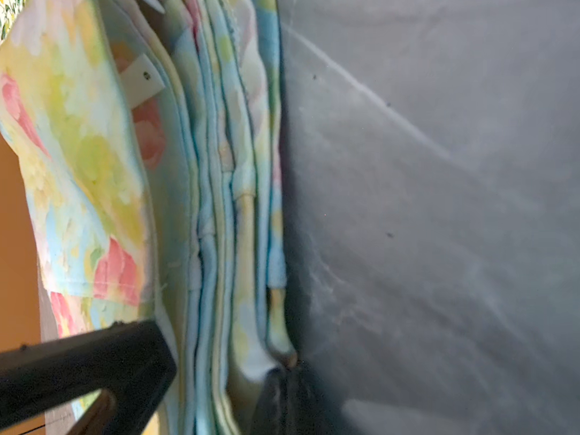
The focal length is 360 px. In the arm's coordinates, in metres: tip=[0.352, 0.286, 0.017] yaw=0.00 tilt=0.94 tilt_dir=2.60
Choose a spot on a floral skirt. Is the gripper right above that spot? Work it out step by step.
Floral skirt: pixel (74, 120)
Going straight down, the gripper lands at: (302, 383)
Error right in the picture ~ -0.056 m
Error up in the picture ~ 0.068 m
Picture right, in the arm's axes = (cos(yaw), sin(yaw)) = (cos(0.00), sin(0.00)) = (1.000, 0.000)
Picture up, in the arm's axes = (-sin(yaw), cos(yaw)) = (0.000, 1.000)
Move = error right * picture right + error up * picture up = -0.056 * (1.000, 0.000) + 0.068 * (0.000, 1.000) = (-0.056, 0.068) m
New position = tip + move = (0.352, 0.286) + (-0.056, 0.068) = (0.296, 0.354) m
Distance to move = sqrt((-0.056)**2 + 0.068**2) = 0.088 m
Lined up (within 0.02 m)? 0.088 >= 0.02, so no
